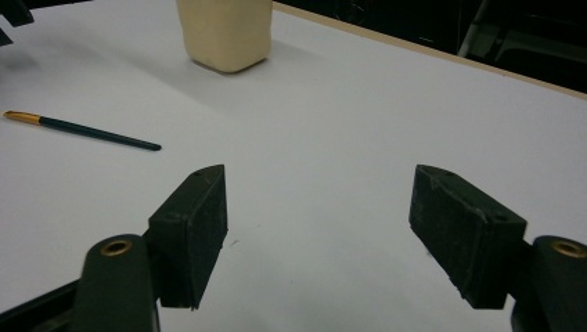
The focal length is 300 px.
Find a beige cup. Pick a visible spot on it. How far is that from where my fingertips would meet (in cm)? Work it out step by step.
Where the fingertips would meet: pixel (316, 183), depth ≈ 11.2 cm
Beige cup: pixel (224, 24), depth ≈ 29.7 cm
Forward = object depth - fingertip depth = 29.7 - 11.2 = 18.5 cm
Right of the fingertips ≈ -7.6 cm
Down from the fingertips ≈ -14.6 cm
Total distance = √(forward² + right² + down²) = √(18.5² + (-7.6)² + (-14.6)²) = 24.8 cm
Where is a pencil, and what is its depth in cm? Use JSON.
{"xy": [33, 119], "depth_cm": 25.3}
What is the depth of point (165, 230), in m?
0.066
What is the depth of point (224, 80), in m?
0.329
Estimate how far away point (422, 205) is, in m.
0.096
